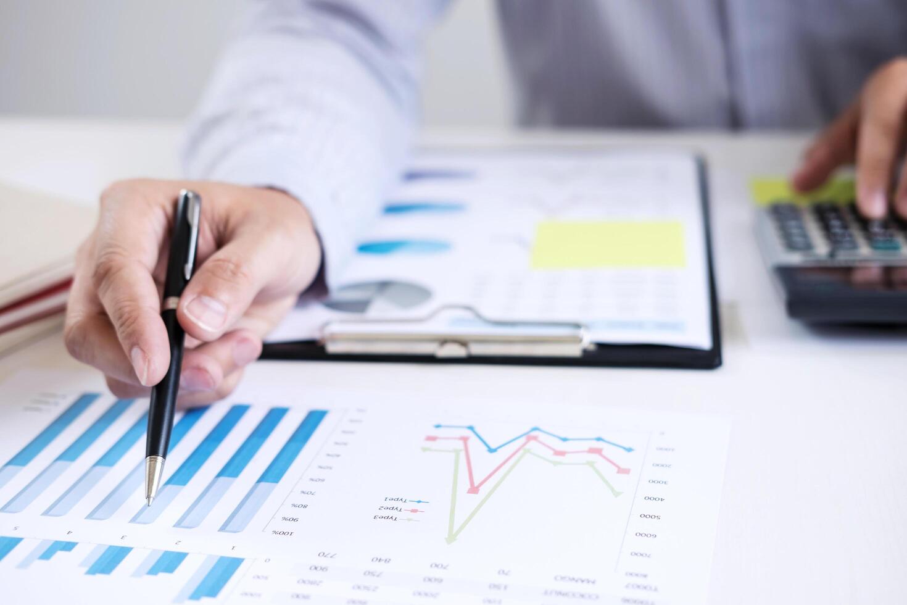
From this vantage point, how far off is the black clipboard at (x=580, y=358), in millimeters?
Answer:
roughly 572 millimeters
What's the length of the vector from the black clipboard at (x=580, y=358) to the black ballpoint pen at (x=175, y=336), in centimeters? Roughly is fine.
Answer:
roughly 17 centimeters
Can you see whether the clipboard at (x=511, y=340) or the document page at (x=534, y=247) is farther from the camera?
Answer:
the document page
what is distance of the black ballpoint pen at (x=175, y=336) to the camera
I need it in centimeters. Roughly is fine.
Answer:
roughly 53 centimeters
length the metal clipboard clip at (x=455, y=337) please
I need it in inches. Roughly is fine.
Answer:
roughly 5 inches
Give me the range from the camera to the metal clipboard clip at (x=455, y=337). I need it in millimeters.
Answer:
roughly 583 millimeters
